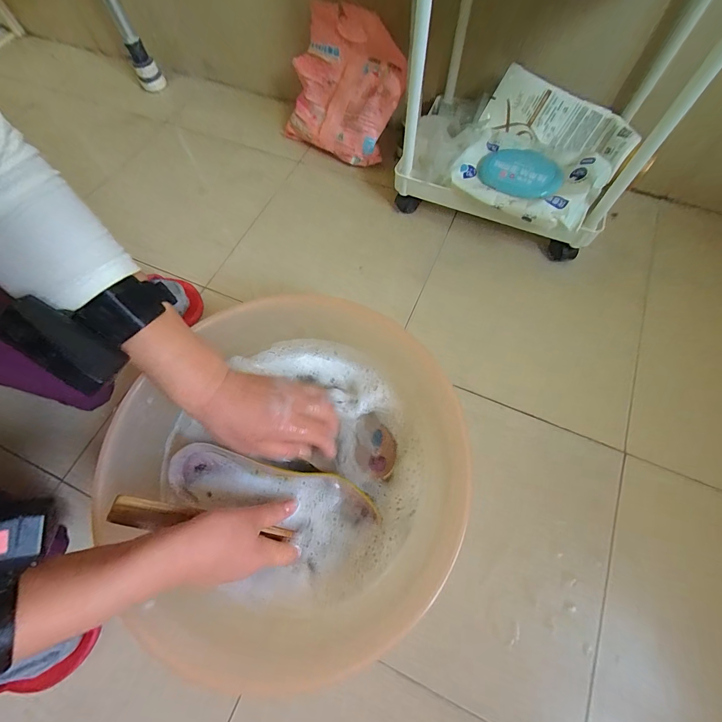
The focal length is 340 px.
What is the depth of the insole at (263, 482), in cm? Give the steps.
Endpoints: (167, 467), (379, 519)
True span ≈ 21.8 cm
Span in pixels = sqrt((379 - 167)^2 + (519 - 467)^2) = 218 px
Depth = focal length * true span / span in pixels = 340 * 21.8 / 218 = 34.0 cm
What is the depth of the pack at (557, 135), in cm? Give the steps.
Endpoints: (471, 124), (603, 189)
True span ≈ 19.2 cm
Span in pixels = sqrt((603 - 471)^2 + (189 - 124)^2) = 147 px
Depth = focal length * true span / span in pixels = 340 * 19.2 / 147 = 44.4 cm
